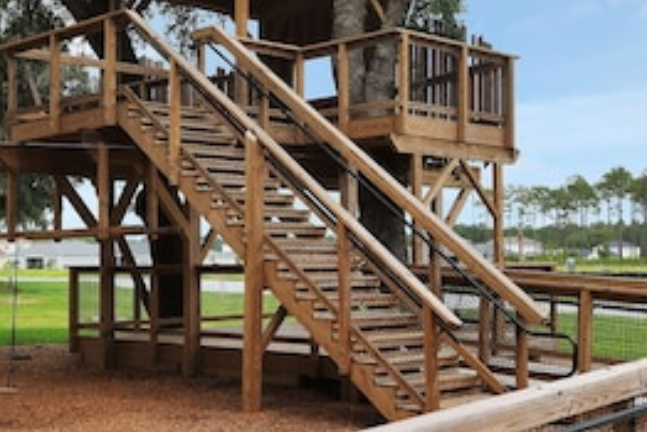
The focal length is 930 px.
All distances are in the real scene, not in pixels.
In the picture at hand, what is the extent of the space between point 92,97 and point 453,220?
519 centimetres

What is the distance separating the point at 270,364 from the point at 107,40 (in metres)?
4.11

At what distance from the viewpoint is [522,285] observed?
8855mm

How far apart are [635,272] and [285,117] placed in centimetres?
5123

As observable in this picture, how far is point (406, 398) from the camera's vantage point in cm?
727

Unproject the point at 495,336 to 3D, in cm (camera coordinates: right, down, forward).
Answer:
(198, 139, 1072)

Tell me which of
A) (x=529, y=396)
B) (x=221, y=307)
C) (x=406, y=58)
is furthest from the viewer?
(x=221, y=307)

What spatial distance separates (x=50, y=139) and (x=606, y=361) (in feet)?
23.7

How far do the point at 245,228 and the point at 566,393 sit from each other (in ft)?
16.5

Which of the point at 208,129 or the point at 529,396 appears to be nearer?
the point at 529,396

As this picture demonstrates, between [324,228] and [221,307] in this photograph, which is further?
[221,307]

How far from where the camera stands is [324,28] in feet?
52.0

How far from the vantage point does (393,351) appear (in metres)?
7.70

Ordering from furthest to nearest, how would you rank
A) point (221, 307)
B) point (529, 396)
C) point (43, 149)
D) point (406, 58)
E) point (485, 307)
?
point (221, 307) → point (43, 149) → point (406, 58) → point (485, 307) → point (529, 396)

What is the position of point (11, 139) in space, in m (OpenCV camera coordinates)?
(-4.08, -1.00, 12.29)

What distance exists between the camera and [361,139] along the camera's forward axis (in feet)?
37.3

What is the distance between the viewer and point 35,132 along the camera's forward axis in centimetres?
1191

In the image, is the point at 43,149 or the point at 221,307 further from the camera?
the point at 221,307

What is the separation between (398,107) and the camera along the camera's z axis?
10.8 m

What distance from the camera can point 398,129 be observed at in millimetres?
10848

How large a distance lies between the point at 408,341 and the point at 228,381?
138 inches

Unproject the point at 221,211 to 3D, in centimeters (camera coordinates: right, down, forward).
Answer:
(-99, -5, 908)

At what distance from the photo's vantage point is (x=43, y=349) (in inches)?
631
